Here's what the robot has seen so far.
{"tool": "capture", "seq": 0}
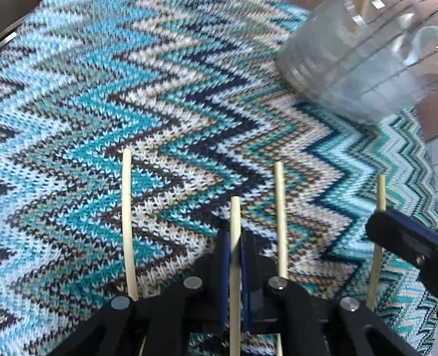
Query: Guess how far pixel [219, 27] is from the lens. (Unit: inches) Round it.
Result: 7 inches
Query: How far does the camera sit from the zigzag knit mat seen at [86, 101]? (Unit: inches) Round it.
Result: 5 inches
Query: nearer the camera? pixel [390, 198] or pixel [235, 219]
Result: pixel [235, 219]
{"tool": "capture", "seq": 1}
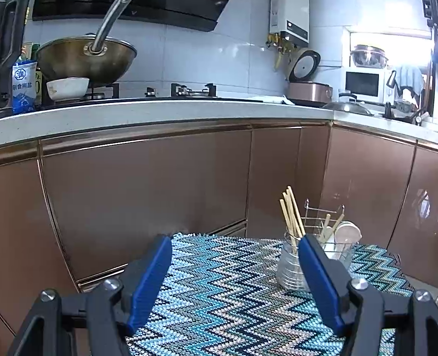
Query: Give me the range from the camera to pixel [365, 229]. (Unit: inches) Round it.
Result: 40 inches
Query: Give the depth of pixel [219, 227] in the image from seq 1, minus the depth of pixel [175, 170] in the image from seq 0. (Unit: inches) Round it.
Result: 23 inches
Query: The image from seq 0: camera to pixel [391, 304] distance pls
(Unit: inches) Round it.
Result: 7 inches
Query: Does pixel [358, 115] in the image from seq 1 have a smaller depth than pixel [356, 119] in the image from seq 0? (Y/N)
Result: N
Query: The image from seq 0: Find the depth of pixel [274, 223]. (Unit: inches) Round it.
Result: 6 inches
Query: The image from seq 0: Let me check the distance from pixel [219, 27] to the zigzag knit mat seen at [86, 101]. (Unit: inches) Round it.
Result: 5 inches
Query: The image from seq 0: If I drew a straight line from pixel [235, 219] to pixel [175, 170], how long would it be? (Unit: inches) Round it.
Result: 2 inches
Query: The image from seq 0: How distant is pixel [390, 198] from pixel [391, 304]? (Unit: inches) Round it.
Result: 5 inches
